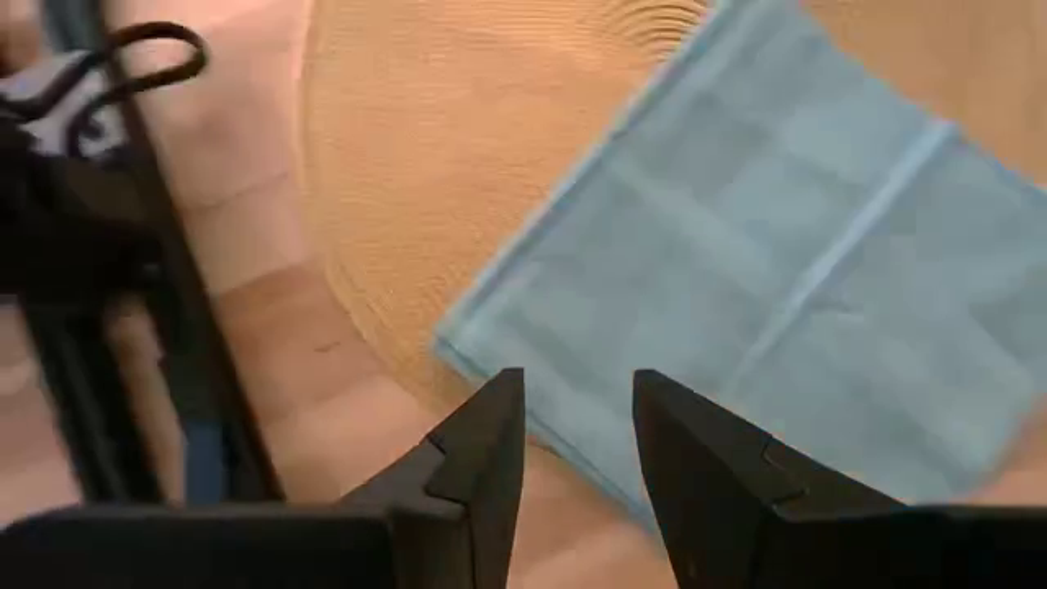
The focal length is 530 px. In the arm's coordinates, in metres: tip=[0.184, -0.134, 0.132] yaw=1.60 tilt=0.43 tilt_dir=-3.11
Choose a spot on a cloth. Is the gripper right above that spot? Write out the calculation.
Cloth: at (782, 251)
Going straight down, the gripper lands at: (551, 364)
Gap right in the picture ~ 0.111 m
Gap up in the picture ~ 0.053 m
Picture right, in the arm's axes = (cos(yaw), sin(yaw)) = (cos(1.60), sin(1.60)) = (-0.029, 1.000)
Picture up, in the arm's axes = (-sin(yaw), cos(yaw)) = (-1.000, -0.029)
Move = gap right * picture right + gap up * picture up = 0.111 * (-0.029, 1.000) + 0.053 * (-1.000, -0.029) = (-0.056, 0.109) m
Goal = tip + move = (0.184, -0.134) + (-0.056, 0.109) = (0.128, -0.025) m
Length of the move = sqrt((-0.056)**2 + 0.109**2) = 0.123 m
Lined up (within 0.02 m)? 0.123 >= 0.02, so no
